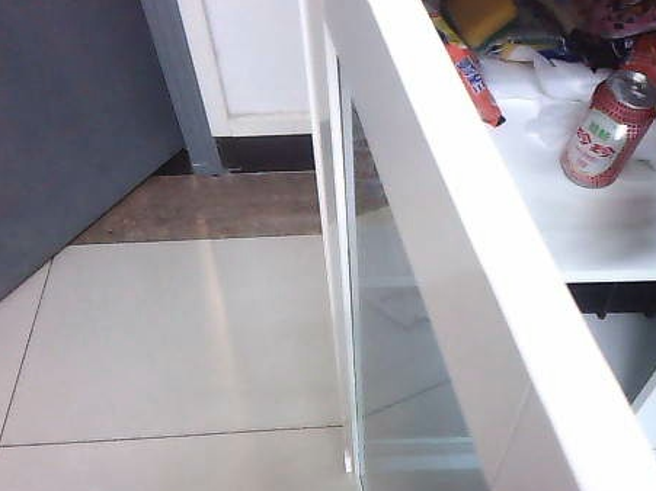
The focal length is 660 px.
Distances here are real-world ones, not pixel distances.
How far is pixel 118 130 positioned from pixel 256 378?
552 millimetres

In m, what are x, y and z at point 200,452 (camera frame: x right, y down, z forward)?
(-0.203, 0.330, 1.058)

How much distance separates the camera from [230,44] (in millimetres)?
1208

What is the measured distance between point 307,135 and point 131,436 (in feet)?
2.195

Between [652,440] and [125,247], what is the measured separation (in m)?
1.004

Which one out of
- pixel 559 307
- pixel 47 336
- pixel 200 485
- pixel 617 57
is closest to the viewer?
pixel 559 307

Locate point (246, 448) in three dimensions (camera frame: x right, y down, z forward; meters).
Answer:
(-0.130, 0.325, 1.056)

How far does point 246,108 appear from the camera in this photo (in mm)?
1323

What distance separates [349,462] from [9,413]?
1.877ft

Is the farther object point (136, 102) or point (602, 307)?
point (136, 102)

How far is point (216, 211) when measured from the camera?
1392 mm

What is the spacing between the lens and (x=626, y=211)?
684 millimetres

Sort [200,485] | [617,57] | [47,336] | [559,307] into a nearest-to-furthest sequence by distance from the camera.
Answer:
[559,307], [617,57], [200,485], [47,336]

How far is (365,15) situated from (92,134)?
113.2 centimetres

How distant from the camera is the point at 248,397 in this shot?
3.653 ft

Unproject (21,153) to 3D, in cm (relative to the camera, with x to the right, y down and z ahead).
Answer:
(-50.8, -15.2, 115.8)

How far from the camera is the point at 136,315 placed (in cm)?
123.4

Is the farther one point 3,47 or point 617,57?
point 3,47

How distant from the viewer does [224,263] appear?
1302 mm

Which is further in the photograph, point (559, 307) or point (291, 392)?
point (291, 392)

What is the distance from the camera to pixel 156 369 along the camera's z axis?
1.159 metres

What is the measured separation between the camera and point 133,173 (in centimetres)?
139.3

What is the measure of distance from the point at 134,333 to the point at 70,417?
0.176 meters
